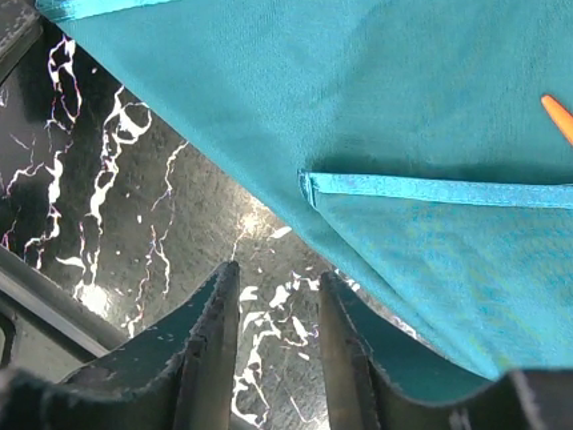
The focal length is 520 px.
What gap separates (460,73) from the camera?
21.3 cm

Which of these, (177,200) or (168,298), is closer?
(177,200)

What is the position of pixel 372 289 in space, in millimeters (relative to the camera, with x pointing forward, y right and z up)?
(247, 40, -35)

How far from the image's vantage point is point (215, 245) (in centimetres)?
28.5

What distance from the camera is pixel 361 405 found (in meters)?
0.07

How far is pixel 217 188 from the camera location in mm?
274

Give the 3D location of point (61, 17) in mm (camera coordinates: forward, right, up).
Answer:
(269, -117, 103)

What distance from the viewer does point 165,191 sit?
288 millimetres

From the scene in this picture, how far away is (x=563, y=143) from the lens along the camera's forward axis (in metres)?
0.20

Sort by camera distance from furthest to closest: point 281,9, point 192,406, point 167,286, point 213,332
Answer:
point 167,286 → point 281,9 → point 213,332 → point 192,406

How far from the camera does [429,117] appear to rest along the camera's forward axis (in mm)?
222

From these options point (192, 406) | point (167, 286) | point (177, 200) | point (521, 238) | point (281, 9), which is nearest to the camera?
point (192, 406)

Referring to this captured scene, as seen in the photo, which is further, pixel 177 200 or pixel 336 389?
pixel 177 200

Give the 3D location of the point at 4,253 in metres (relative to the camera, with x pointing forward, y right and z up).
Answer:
(0.356, -0.195, -0.027)

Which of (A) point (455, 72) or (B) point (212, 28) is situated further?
(B) point (212, 28)

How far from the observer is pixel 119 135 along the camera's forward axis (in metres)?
0.29

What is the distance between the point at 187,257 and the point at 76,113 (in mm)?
104

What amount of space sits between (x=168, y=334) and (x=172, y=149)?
196 mm

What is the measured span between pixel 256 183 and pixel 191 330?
0.17m

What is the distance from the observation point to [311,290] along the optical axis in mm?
270

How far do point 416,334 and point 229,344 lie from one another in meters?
0.15

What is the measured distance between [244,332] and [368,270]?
0.09 m

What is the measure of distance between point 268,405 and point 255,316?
0.188ft
